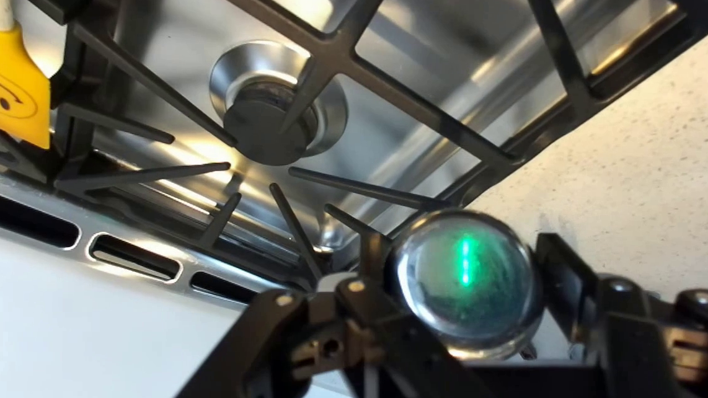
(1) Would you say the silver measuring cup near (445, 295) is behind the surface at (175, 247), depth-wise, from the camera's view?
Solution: no
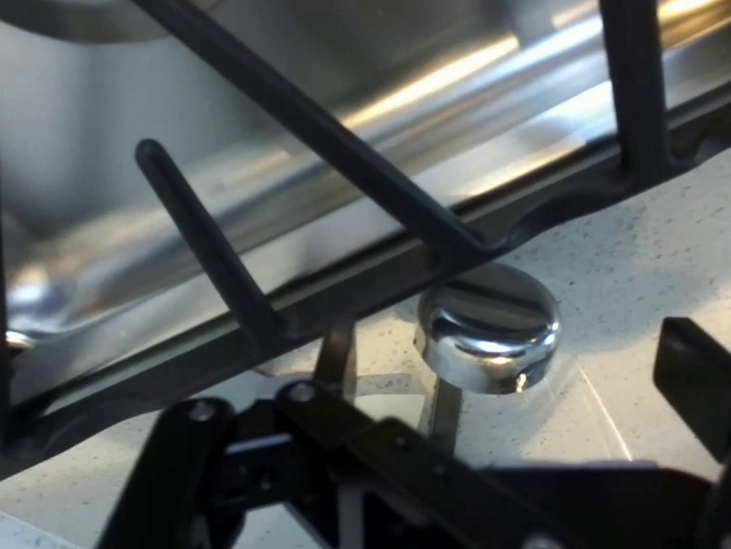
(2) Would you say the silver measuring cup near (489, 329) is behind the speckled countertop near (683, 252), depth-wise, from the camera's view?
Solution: no
